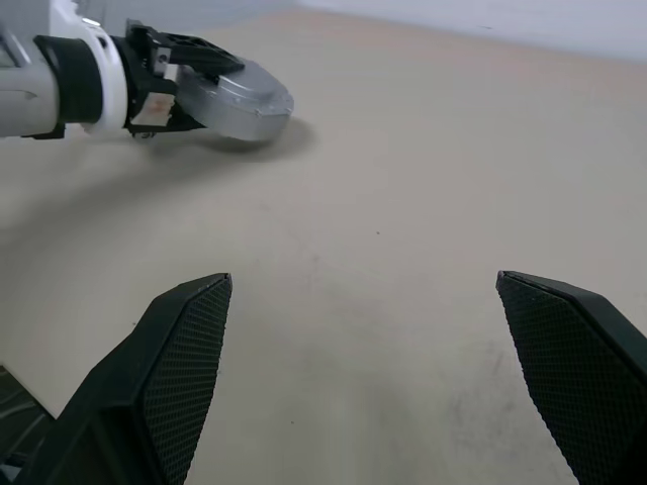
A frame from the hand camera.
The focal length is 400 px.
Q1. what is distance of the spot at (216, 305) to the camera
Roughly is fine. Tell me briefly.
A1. Roughly 9cm from the viewpoint.

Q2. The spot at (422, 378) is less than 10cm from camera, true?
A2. Nope

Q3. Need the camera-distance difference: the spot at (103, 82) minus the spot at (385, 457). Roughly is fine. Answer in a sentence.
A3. It's 9cm deeper.

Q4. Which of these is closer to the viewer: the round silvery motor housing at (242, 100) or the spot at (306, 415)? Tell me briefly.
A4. The spot at (306, 415).

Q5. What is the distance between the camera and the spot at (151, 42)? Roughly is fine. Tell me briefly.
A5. 26cm.

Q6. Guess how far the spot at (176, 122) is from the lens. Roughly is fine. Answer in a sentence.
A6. The camera is 31cm from the spot at (176, 122).

